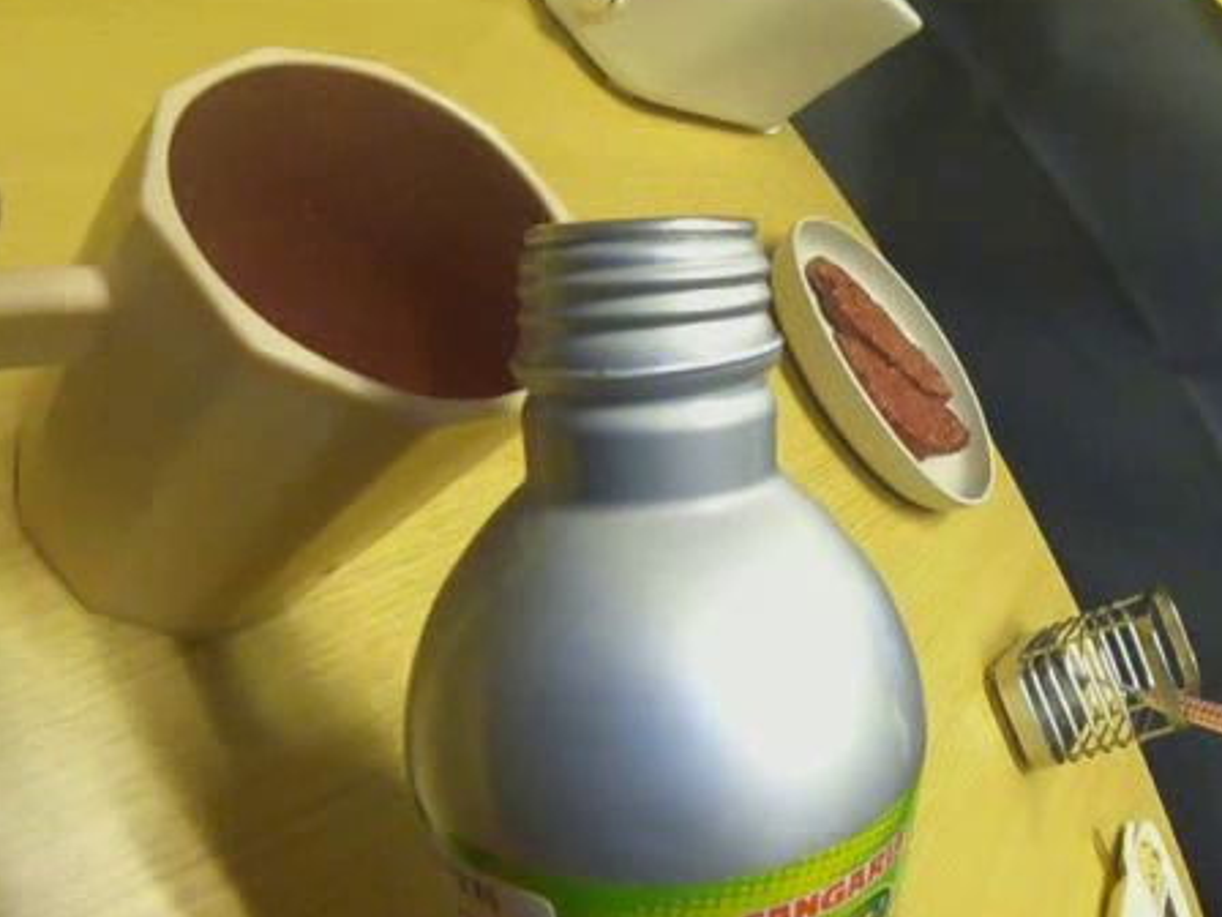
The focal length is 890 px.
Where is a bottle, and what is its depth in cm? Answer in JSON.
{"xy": [669, 721], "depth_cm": 8.3}
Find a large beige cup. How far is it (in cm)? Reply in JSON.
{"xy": [282, 339], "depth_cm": 11.6}
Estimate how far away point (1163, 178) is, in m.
0.609
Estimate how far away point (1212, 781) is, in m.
0.733
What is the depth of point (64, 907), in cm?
14.2
